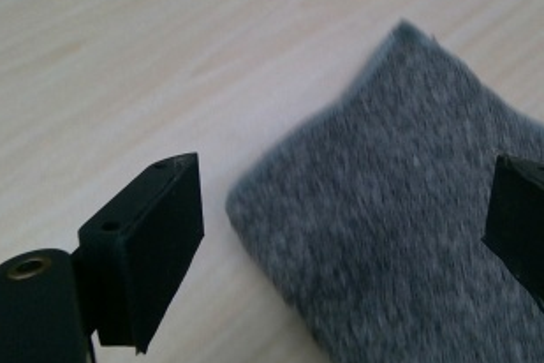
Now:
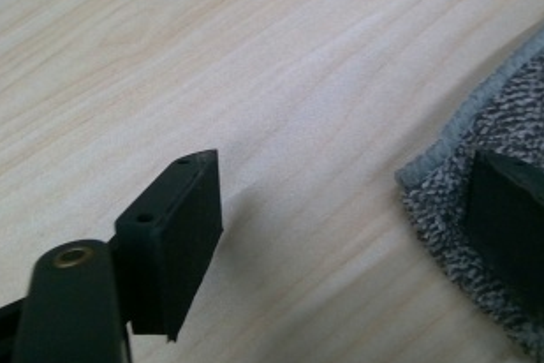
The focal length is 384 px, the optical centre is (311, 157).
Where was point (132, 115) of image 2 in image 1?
[65, 232]
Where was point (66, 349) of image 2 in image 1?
on the gripper
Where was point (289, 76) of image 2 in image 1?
hidden
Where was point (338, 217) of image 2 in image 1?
[213, 303]
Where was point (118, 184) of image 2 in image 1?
hidden
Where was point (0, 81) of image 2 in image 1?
out of view
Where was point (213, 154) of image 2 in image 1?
on the gripper
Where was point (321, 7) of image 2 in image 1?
[206, 145]
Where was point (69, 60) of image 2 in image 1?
[16, 189]
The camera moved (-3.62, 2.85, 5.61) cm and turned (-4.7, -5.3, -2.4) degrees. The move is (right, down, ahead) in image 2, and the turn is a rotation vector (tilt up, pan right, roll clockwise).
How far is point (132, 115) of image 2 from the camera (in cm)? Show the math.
Match in image 1: (65, 232)
Lens distortion: small
With the camera's turn undone = (65, 232) rotated by (4.7, 5.3, 2.4) degrees = (113, 188)
Disparity in y = 188 - 115 = 73 px
Pixels from centre = 188 - 157 = 31 px
Depth = (focal length * move down - pixels from centre * move ahead) / disparity = (384 * 2.85 - 31 * 5.61) / 73 = (1094.4 - 173.91) / 73 = 920.49 / 73 = 12.6 cm
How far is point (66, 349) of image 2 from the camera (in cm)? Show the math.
Match in image 1: it moves with the camera, so can't triangulate
Depth ~ 4.8 cm
